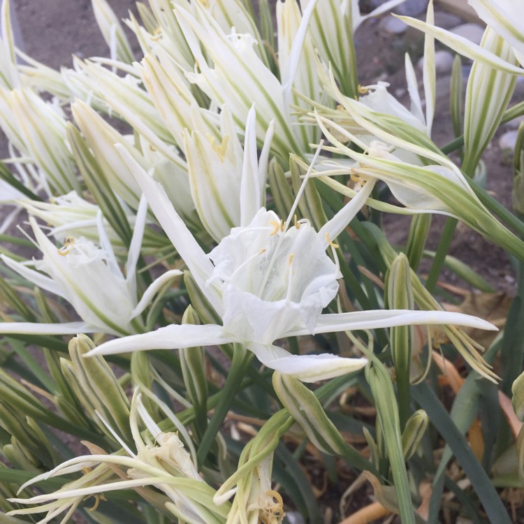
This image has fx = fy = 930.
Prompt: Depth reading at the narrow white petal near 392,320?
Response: 271 mm.

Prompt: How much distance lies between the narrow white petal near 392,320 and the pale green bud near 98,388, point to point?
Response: 101 mm.

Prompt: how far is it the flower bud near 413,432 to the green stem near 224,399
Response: 65 mm.

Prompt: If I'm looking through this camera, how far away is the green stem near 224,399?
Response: 305 mm.

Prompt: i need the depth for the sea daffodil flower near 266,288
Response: 300 mm.

